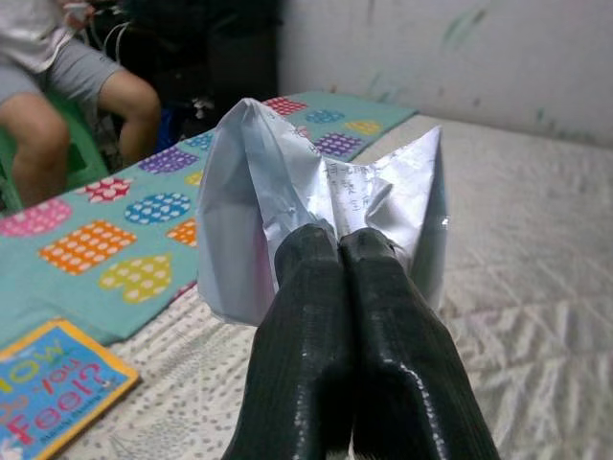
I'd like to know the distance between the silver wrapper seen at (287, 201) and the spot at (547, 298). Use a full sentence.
The real-world distance between the silver wrapper seen at (287, 201) and the spot at (547, 298) is approximately 0.638 m.
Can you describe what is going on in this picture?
A black gripper is holding a crinkled silver wrapper above a pale quilted cover. To the left are a teal cloth with colourful patterned shapes and a bright children's book. Behind them, a person in shorts is sitting on a green seat.
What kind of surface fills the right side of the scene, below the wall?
It is a pale, quilted fabric surface, like a bed cover.
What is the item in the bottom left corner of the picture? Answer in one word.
Book
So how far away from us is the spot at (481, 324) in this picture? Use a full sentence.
The camera depth at the spot at (481, 324) is 0.573 m.
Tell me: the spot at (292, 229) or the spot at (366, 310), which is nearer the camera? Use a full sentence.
Of the spot at (292, 229) and the spot at (366, 310), the lower depth value goes to the spot at (366, 310).
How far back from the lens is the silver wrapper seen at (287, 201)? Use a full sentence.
Relative to the camera, the silver wrapper seen at (287, 201) sits at a depth of 0.123 m.
